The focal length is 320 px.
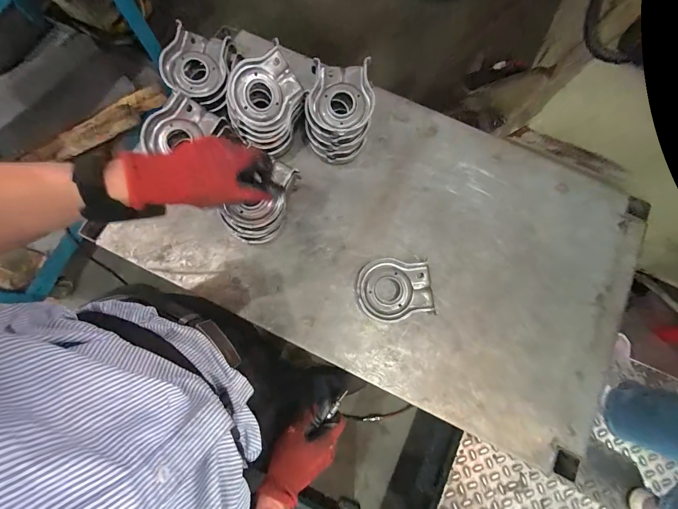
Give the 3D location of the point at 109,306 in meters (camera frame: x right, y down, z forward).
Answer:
(-0.260, 0.058, 0.357)

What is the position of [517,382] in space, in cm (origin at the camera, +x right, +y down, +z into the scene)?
(29.5, 21.1, 52.3)

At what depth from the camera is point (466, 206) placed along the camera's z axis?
0.573 meters

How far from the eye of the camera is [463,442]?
89.4 cm

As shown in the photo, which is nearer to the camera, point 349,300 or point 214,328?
point 214,328

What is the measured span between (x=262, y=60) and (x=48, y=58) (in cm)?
143.1

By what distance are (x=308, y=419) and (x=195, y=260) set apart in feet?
1.040

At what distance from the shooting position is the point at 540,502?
34.05 inches

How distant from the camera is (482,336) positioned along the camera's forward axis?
20.90 inches

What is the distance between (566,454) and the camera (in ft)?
1.641

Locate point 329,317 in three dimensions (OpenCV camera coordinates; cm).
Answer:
(-1.6, 10.5, 52.6)

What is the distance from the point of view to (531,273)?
1.817 feet

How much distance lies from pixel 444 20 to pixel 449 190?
3.571 feet

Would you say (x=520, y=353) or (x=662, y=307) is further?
(x=662, y=307)

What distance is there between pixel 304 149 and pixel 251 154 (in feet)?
0.852

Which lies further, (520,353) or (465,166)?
(465,166)

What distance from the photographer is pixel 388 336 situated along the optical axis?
52.3 cm

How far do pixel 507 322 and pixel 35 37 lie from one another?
195.1 centimetres

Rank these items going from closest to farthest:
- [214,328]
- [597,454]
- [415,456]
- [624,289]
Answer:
[214,328], [624,289], [597,454], [415,456]

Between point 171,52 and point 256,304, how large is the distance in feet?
1.513

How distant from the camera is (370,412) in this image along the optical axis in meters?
1.193

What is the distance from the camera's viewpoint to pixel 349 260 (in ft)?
1.789

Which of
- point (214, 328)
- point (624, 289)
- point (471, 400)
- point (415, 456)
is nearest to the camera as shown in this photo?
point (214, 328)
